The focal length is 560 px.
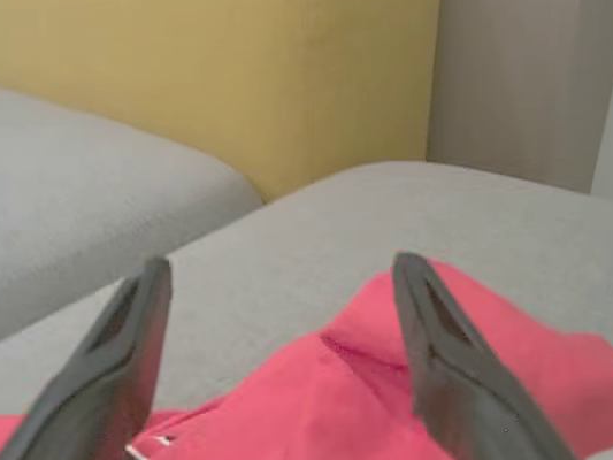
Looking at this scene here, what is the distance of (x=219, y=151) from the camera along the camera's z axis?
0.78m

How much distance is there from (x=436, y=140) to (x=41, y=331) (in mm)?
704

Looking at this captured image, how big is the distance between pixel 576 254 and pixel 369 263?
0.502ft

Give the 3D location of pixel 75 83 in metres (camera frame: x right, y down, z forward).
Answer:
(-0.415, -0.264, 0.987)

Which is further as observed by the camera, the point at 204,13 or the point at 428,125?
the point at 428,125

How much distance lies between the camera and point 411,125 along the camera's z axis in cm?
82.5

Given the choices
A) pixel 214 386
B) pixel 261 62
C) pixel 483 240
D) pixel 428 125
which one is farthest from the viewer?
pixel 428 125

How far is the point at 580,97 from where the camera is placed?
832mm

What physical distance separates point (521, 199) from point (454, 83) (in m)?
0.41

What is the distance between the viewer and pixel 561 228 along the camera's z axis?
1.502 ft

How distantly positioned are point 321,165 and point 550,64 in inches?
13.72

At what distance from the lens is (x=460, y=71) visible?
2.815ft

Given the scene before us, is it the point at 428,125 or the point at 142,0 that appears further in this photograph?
the point at 428,125

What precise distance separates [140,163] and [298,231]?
0.986 ft

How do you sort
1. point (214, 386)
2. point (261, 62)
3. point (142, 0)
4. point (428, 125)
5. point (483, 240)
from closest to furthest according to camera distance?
point (214, 386) < point (483, 240) < point (261, 62) < point (142, 0) < point (428, 125)

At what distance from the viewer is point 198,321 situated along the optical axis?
0.35 metres

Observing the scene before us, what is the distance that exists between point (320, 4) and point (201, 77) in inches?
7.93

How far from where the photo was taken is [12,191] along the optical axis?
0.59 meters

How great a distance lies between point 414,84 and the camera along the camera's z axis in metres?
0.80

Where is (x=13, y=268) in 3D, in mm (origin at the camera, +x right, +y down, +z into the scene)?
(-267, 35, 499)

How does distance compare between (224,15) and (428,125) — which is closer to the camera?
(224,15)

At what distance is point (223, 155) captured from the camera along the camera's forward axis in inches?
30.51

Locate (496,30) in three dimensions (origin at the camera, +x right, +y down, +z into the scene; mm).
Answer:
(267, -282, 803)
